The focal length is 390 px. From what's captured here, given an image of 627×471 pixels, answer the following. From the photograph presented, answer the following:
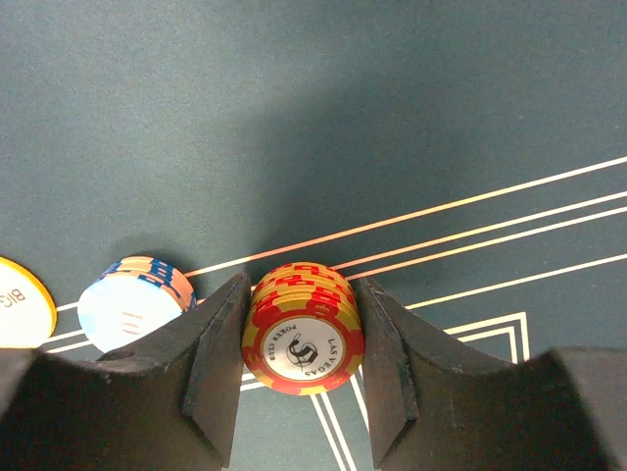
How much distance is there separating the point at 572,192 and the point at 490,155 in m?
0.04

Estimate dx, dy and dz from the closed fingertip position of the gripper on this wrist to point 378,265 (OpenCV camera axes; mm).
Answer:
(29, -7, 0)

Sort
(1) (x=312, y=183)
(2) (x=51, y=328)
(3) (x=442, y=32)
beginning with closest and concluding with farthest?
(3) (x=442, y=32)
(1) (x=312, y=183)
(2) (x=51, y=328)

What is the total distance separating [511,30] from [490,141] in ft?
0.11

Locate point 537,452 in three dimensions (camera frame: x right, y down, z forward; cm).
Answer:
(2.3, 2.2, 3.9)

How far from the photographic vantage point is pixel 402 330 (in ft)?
0.30

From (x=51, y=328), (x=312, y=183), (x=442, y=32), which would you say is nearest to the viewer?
(x=442, y=32)

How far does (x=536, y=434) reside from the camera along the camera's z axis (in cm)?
3.9

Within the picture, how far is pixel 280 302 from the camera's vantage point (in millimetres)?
116

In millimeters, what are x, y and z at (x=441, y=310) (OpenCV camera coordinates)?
(53, 31, 158)

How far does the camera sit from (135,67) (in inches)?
4.74

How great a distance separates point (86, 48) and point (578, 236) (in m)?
0.18

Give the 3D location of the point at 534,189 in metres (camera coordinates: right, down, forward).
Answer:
(0.079, -0.016, 0.136)

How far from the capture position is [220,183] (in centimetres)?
13.6

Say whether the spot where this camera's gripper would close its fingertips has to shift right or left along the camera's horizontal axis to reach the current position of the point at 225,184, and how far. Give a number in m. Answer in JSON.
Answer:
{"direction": "left", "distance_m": 0.027}

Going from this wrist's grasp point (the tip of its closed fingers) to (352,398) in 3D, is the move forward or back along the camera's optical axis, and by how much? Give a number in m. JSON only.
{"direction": "forward", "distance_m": 0.030}

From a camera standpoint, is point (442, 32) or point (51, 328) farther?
point (51, 328)

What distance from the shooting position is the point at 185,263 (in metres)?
0.15

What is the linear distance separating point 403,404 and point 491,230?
0.293 feet

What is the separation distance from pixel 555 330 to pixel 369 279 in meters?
0.09

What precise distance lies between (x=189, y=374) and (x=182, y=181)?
8.1 cm

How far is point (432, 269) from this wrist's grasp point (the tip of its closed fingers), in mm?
50

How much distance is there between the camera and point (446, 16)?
0.373 feet

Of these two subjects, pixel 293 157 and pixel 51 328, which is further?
pixel 51 328

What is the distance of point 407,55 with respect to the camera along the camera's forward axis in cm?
11.8

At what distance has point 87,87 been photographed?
0.403 ft
